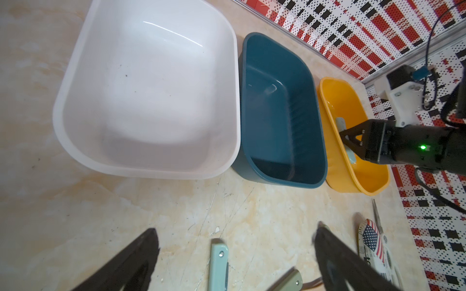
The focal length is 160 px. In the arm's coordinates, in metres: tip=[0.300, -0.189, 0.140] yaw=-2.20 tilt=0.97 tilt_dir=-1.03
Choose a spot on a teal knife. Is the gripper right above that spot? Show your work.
Teal knife: at (218, 264)
Where the gripper would land: (183, 226)
Error right in the image ≈ 0.045 m
Error up in the image ≈ -0.040 m
Image right, in the arm's axes = (cos(yaw), sin(yaw)) = (cos(-2.20), sin(-2.20)) = (-0.589, -0.808)
Image up, in the arm's axes = (-sin(yaw), cos(yaw)) = (0.808, -0.589)
Move = error right × image right + error up × image up = 0.045 × (-0.589, -0.808) + (-0.040) × (0.808, -0.589) = (-0.059, -0.013) m
Target = tip + move = (0.300, -0.189) + (-0.059, -0.013) = (0.241, -0.202) m
Length of the move = √((-0.059)² + (-0.013)²) = 0.060 m
Lined up (within 0.02 m)? 0.060 ≥ 0.02, so no
